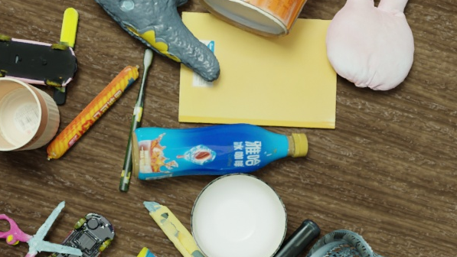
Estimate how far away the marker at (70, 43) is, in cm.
89.2
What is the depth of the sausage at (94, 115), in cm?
88.6
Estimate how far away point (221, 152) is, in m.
0.842
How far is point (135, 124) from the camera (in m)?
0.890
